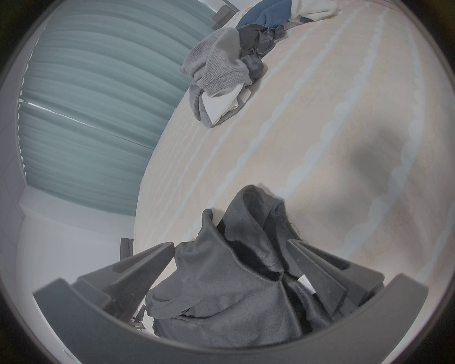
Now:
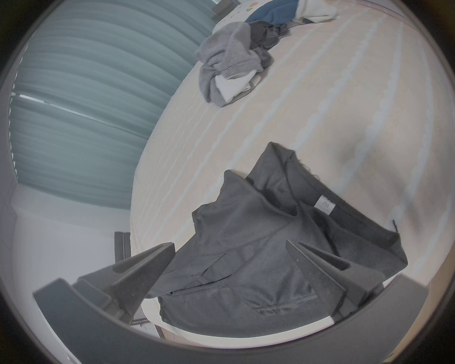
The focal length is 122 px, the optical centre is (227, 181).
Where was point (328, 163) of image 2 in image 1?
[327, 225]
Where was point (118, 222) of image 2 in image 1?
[124, 229]
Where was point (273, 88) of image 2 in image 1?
[264, 105]
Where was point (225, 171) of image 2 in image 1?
[204, 211]
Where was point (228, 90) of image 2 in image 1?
[213, 109]
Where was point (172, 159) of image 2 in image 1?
[166, 180]
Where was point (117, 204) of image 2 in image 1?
[124, 212]
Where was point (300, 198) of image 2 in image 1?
[281, 266]
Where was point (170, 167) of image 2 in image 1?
[164, 188]
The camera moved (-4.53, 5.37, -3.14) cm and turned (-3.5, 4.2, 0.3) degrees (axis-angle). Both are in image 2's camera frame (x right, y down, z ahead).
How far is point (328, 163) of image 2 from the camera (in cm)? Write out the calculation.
In image 1: (327, 225)
Lens distortion: too large to triangulate
Estimated depth ~ 12.3 cm
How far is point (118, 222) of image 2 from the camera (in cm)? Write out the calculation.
In image 1: (124, 229)
Lens distortion: too large to triangulate
Estimated depth ~ 172.3 cm
